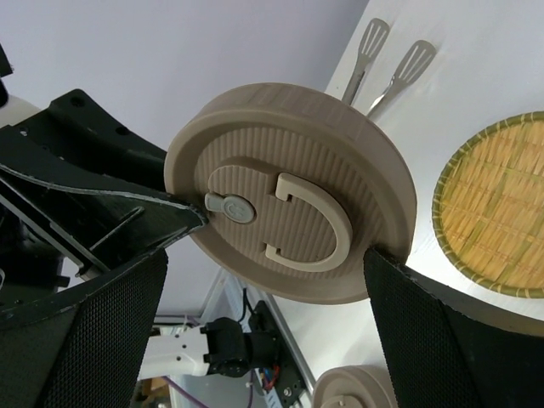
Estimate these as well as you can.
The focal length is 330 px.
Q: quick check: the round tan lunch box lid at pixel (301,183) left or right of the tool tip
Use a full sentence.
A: Relative to the end effector, the round tan lunch box lid at pixel (301,183) falls on the right.
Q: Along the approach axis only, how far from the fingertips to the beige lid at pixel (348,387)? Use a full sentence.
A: Along the gripper's pointing direction, the beige lid at pixel (348,387) lies ahead of the fingertips by 9 mm.
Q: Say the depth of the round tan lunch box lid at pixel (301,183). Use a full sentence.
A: The distance from the camera to the round tan lunch box lid at pixel (301,183) is 130 mm.
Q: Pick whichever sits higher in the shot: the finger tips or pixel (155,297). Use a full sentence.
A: In the shot, the finger tips appear higher than pixel (155,297).
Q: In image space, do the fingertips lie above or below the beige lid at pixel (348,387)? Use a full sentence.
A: The fingertips appear above the beige lid at pixel (348,387) in the photo.
